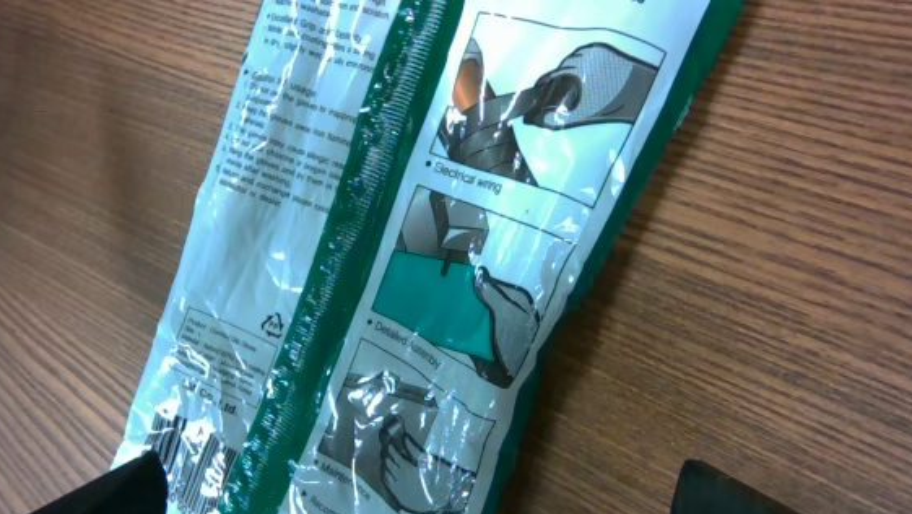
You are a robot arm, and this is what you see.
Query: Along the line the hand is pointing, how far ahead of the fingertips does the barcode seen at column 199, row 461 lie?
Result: About 6.3 cm
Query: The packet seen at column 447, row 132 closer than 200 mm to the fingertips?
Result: Yep
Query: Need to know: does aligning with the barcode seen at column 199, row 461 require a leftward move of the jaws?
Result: Yep
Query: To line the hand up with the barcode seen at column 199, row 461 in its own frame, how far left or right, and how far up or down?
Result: 7.4 cm to the left and 5.3 cm down
